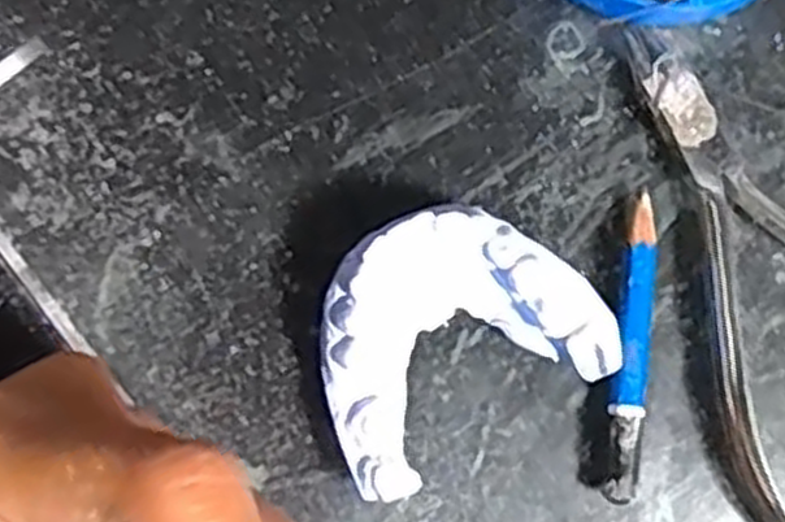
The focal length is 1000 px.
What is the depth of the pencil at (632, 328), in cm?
21.7
